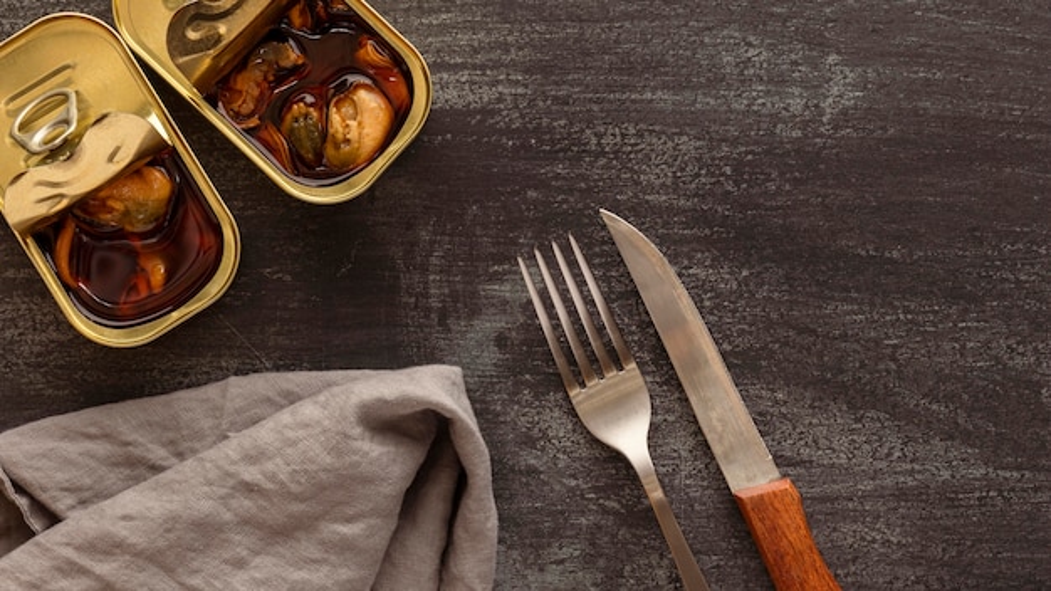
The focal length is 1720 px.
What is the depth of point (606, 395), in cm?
60.0
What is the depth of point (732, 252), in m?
0.606
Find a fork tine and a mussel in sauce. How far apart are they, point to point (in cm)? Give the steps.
Fork tine: at (566, 323), depth ≈ 60.1 cm
Mussel in sauce: at (358, 126), depth ≈ 56.2 cm
Offset across the image ≈ 9.5 cm
Depth offset = 60.1 − 56.2 = 3.9 cm
Straight-line distance = √(offset across the image² + depth offset²) = √(9.5² + 3.9²) = 10.3 cm
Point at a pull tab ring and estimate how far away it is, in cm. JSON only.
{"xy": [49, 126], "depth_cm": 55.7}
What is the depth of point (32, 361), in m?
0.603
